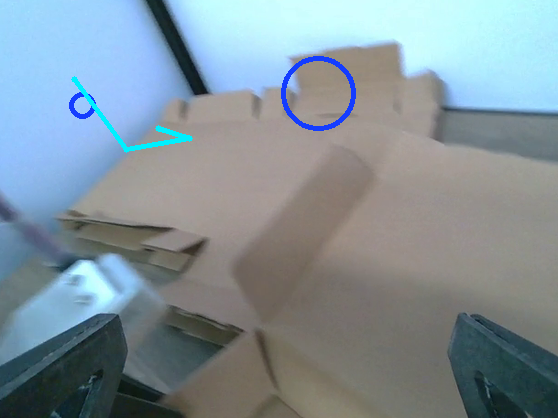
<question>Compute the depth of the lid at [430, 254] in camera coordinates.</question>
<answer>0.276 m</answer>
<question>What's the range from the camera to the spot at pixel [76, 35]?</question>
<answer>0.608 m</answer>
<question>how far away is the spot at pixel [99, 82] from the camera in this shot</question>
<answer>0.657 m</answer>
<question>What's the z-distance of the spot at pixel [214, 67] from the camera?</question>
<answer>0.745 m</answer>
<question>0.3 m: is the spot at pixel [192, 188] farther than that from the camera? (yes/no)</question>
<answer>Yes</answer>
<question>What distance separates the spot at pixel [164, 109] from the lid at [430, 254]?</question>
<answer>0.628 m</answer>
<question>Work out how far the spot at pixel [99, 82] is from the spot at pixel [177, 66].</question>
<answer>0.181 m</answer>
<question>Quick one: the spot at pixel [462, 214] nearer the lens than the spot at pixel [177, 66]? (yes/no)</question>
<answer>Yes</answer>
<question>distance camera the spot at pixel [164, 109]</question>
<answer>0.736 m</answer>
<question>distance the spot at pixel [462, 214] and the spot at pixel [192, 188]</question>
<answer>0.382 m</answer>
